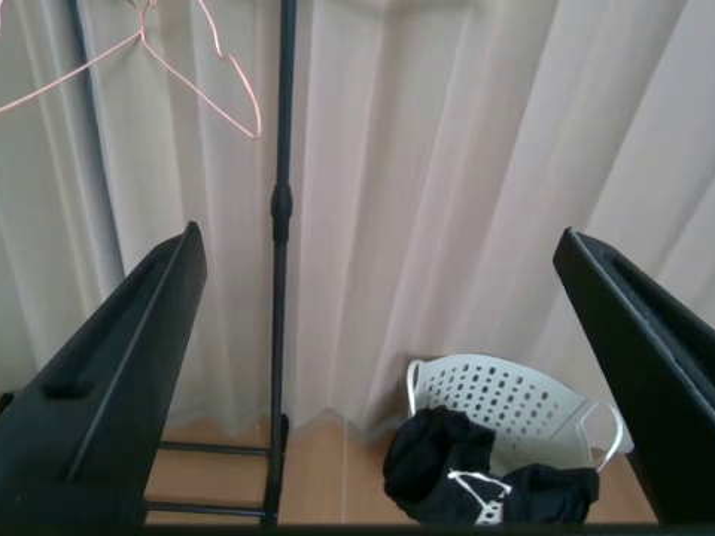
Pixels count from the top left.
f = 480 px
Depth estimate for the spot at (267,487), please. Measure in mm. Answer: around 1212 mm
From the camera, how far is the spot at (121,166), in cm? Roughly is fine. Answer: around 89 cm
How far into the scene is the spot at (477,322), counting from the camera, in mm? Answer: around 1182 mm
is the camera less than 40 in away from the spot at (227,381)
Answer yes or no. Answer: no
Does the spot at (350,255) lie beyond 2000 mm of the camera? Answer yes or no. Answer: no
